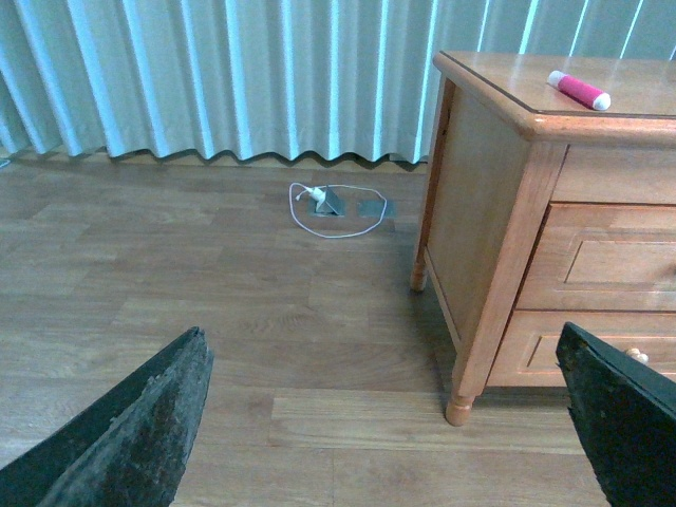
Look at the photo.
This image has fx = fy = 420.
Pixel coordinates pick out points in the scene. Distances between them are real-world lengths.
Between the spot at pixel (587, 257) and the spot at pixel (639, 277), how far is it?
8.1 cm

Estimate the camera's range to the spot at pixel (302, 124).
157.5 cm

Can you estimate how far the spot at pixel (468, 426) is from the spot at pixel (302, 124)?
122.9 cm

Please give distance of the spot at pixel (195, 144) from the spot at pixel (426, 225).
107.0 cm

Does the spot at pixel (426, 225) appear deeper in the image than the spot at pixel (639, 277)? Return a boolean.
true

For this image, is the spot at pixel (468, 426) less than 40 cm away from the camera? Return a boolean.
false

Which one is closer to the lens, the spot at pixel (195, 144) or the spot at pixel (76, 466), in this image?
the spot at pixel (76, 466)

